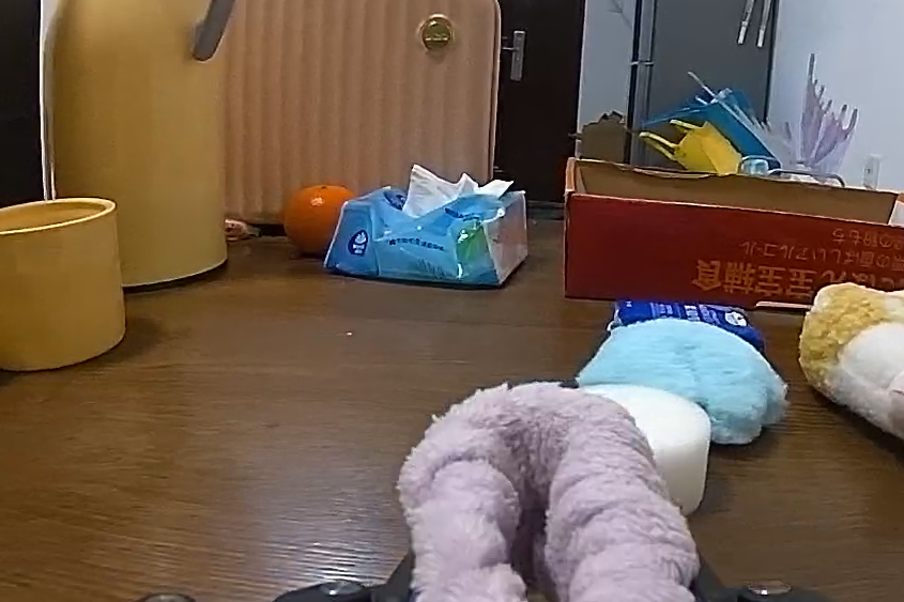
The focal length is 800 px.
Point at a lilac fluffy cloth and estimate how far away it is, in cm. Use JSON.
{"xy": [529, 484], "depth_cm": 14.5}
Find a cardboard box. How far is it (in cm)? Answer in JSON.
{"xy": [647, 233], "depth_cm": 51.6}
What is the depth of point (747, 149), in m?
2.62
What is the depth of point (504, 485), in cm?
13.8
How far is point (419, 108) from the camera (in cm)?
63.4
